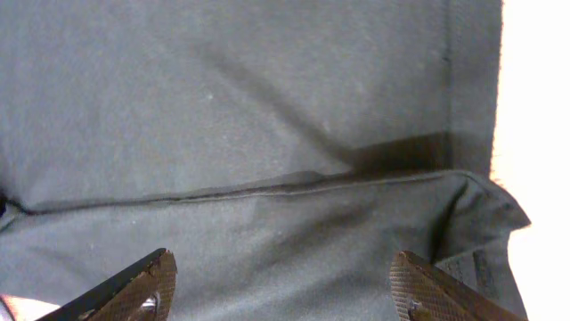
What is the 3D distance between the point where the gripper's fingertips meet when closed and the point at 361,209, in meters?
0.103

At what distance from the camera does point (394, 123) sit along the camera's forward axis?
0.165 meters

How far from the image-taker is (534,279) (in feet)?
0.538

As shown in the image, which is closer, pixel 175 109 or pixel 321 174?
pixel 321 174

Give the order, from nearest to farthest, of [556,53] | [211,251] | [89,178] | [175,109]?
[556,53] < [175,109] < [211,251] < [89,178]

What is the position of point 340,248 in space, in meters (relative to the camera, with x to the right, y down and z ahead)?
(0.040, 0.061, 0.197)

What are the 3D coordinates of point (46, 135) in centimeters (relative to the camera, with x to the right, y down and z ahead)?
(-20.9, -2.1, 25.4)

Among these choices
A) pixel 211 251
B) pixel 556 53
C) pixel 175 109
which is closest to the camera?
pixel 556 53

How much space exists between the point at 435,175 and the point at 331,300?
116mm

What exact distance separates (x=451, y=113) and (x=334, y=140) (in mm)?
65

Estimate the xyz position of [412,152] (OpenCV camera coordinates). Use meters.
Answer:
(0.075, -0.004, 0.166)

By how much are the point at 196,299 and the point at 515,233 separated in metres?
0.238

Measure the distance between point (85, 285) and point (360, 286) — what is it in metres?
0.280

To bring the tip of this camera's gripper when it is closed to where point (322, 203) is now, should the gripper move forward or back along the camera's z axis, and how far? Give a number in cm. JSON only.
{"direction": "forward", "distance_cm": 9.6}

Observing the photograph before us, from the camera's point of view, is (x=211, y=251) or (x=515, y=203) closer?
(x=515, y=203)

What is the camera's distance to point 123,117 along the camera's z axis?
223 mm

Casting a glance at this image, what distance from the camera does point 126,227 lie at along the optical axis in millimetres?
252

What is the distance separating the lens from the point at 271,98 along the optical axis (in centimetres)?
18.3

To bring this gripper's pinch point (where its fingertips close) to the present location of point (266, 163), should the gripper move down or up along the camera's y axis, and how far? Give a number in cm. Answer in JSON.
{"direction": "up", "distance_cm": 3.2}

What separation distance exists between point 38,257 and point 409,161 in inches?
14.74

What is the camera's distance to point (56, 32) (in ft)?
0.724

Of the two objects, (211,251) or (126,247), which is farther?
(126,247)

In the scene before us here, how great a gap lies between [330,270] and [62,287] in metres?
0.298

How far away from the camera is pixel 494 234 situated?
161 millimetres

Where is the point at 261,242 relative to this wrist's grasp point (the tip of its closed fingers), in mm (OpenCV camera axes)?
(-15, 26, 119)

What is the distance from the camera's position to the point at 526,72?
14.1 cm

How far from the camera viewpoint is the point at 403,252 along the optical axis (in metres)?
0.088
